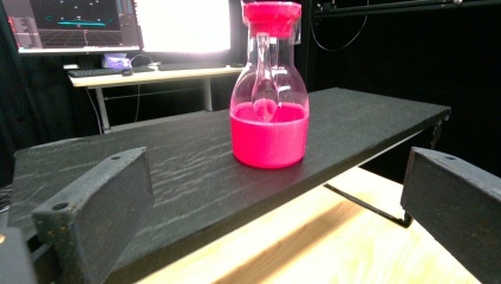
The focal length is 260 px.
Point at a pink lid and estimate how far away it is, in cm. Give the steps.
Position in the image: (269, 17)
Edge pixels: (244, 19), (297, 19)
Apparent size = 297 − 244 = 53 px
Physical size ≈ 3.7 cm
Distance = focal length × physical size ÷ apparent size = 260 × 3.7 ÷ 53 = 18.2 cm
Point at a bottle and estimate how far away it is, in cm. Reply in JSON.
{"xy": [268, 104], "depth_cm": 19.1}
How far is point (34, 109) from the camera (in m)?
1.575
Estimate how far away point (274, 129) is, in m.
0.194
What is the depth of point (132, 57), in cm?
169.0
